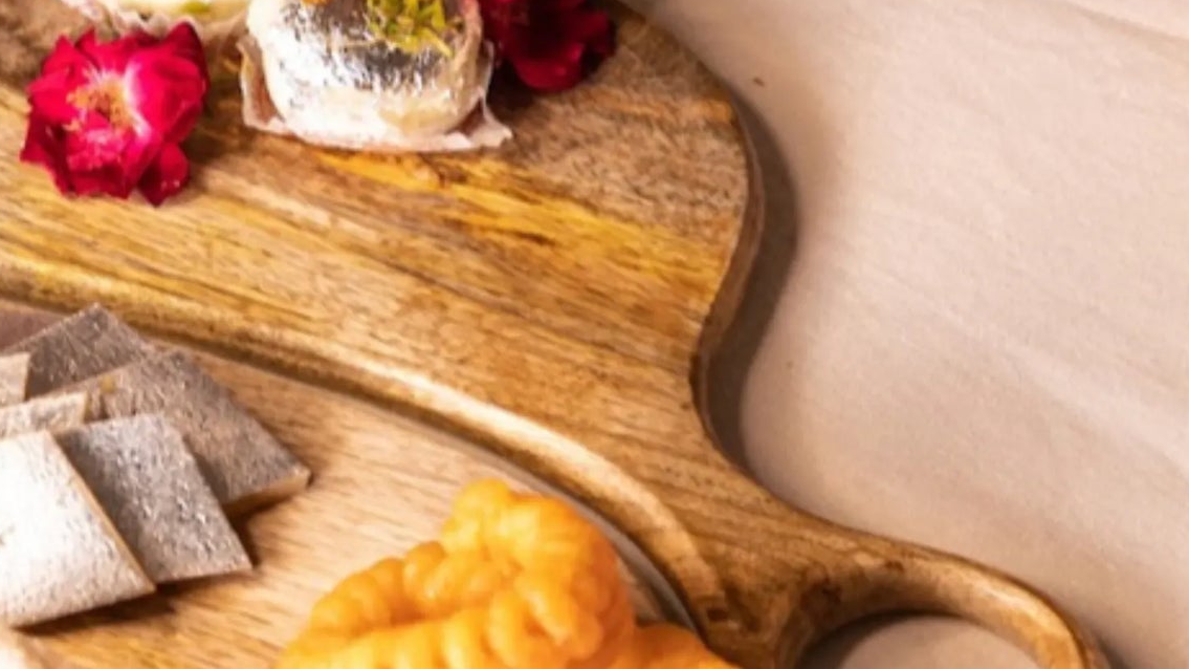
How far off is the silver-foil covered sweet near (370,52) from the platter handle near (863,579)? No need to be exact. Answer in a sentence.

They're about 18 centimetres apart.

